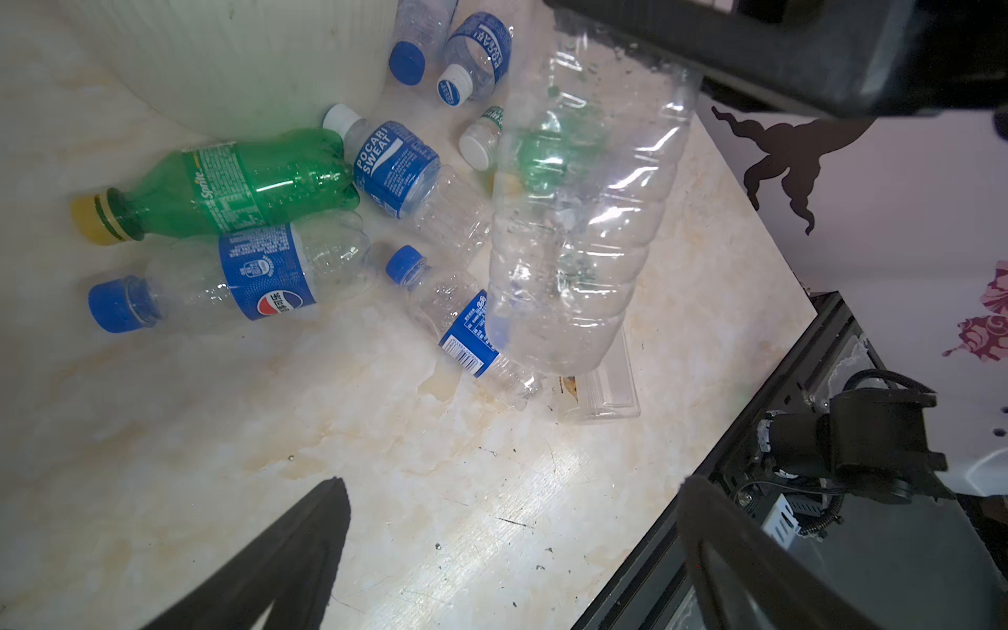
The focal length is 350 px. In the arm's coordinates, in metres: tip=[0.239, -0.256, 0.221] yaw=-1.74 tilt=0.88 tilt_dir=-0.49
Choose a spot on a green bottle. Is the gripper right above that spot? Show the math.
Green bottle: pixel (232, 187)
Spot straight below the gripper: (411, 461)
Offset right in the picture ≈ -0.135 m
Offset up in the picture ≈ 0.162 m
Picture right, in the arm's axes = (cos(yaw), sin(yaw)) = (cos(-1.74), sin(-1.74)) = (-0.168, -0.986)
Picture up, in the arm's axes = (-sin(yaw), cos(yaw)) = (0.986, -0.168)
Move = offset right · picture right + offset up · picture up = -0.135 · (-0.168, -0.986) + 0.162 · (0.986, -0.168) = (0.182, 0.106) m
Goal = tip + move = (0.239, -0.256) + (0.182, 0.106) = (0.421, -0.150) m
Length of the move = √(0.182² + 0.106²) = 0.211 m
Lined up (within 0.02 m)? 0.211 ≥ 0.02, so no
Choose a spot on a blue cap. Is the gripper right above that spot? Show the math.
Blue cap: pixel (407, 64)
Spot straight below the gripper: (411, 461)
Offset right in the picture ≈ -0.038 m
Offset up in the picture ≈ 0.333 m
Picture right, in the arm's axes = (cos(yaw), sin(yaw)) = (cos(-1.74), sin(-1.74)) = (-0.168, -0.986)
Picture up, in the arm's axes = (-sin(yaw), cos(yaw)) = (0.986, -0.168)
Move = offset right · picture right + offset up · picture up = -0.038 · (-0.168, -0.986) + 0.333 · (0.986, -0.168) = (0.335, -0.018) m
Goal = tip + move = (0.239, -0.256) + (0.335, -0.018) = (0.574, -0.274) m
Length of the move = √(0.335² + (-0.018)²) = 0.335 m
Lined up (within 0.02 m)? 0.335 ≥ 0.02, so no
